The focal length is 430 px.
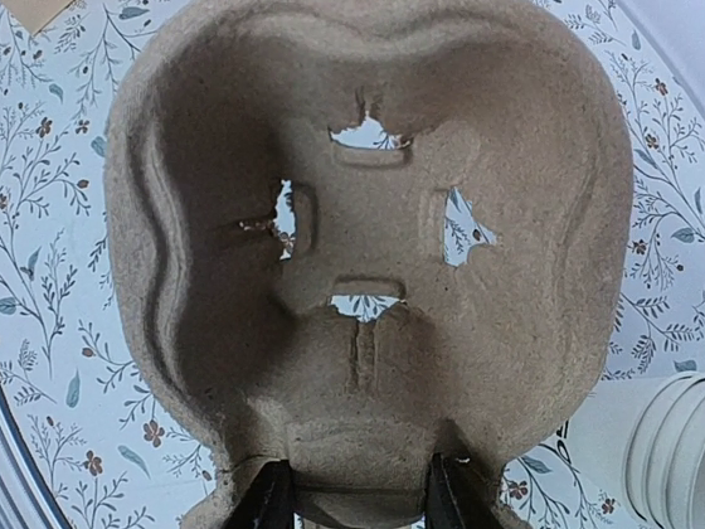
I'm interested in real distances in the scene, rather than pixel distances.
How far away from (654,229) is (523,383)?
31.2 centimetres

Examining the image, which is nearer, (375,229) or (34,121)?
(375,229)

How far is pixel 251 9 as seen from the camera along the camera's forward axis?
0.066m

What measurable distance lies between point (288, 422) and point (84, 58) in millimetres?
395

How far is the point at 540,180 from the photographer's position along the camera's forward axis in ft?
0.270

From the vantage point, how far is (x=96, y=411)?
266mm

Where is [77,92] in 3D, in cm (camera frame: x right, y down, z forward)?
(-24.6, -15.3, 30.7)

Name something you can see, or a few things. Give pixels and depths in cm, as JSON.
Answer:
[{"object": "brown pulp cup carrier", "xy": [364, 224], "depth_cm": 11.5}]

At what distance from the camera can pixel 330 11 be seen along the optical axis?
2.61 inches

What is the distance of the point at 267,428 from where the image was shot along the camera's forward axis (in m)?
0.094

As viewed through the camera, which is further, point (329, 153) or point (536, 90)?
point (329, 153)

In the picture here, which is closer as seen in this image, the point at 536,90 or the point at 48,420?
the point at 536,90

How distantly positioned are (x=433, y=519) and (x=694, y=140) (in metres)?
0.438

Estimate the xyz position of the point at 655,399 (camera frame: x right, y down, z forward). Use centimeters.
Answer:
(15.1, 6.8, 17.0)

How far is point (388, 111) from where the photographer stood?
91 mm

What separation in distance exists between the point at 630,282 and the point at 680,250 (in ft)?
0.235

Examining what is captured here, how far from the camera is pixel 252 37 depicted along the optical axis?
7.0cm

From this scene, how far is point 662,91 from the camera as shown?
0.328 meters
